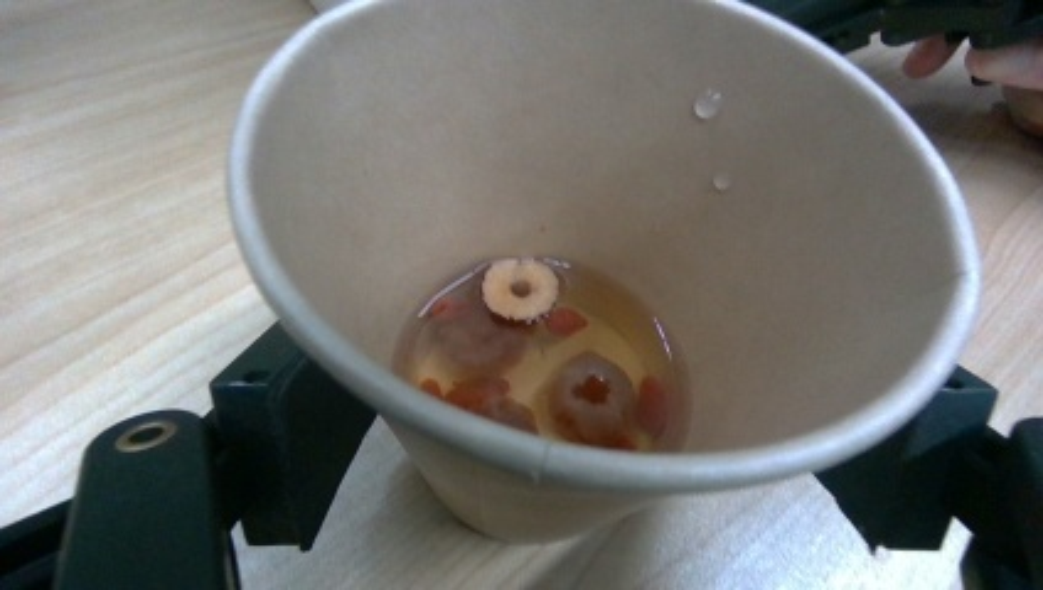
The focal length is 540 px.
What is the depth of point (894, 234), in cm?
6.5
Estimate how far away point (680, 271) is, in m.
0.10
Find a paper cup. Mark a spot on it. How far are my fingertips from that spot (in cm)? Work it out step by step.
Where the fingertips would meet: at (567, 330), depth ≈ 11.4 cm
Paper cup: at (591, 148), depth ≈ 9.4 cm
Ahead = object depth − fingertip depth = 9.4 − 11.4 = -2.0 cm
Right of the fingertips ≈ 0.3 cm
Down from the fingertips ≈ -3.3 cm
Straight-line distance = √(ahead² + right² + down²) = √((-2.0)² + 0.3² + (-3.3)²) = 3.9 cm
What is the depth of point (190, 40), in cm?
19.1
